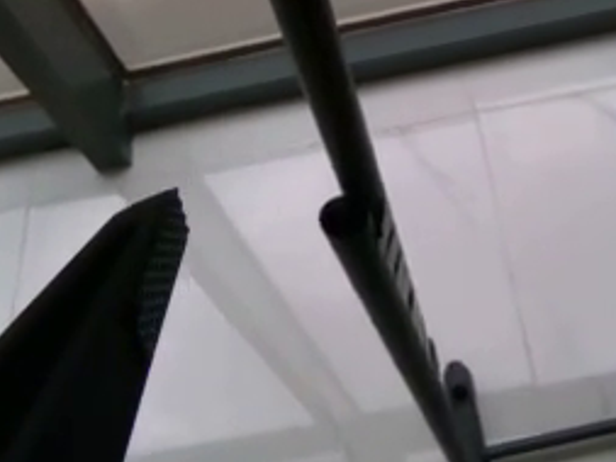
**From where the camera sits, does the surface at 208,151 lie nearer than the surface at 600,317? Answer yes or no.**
no

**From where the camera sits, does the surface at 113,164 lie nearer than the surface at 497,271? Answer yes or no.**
no

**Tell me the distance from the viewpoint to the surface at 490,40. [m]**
around 1.27 meters

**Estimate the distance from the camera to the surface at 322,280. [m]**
around 1.17 meters

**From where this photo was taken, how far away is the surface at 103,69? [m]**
around 1.33 meters

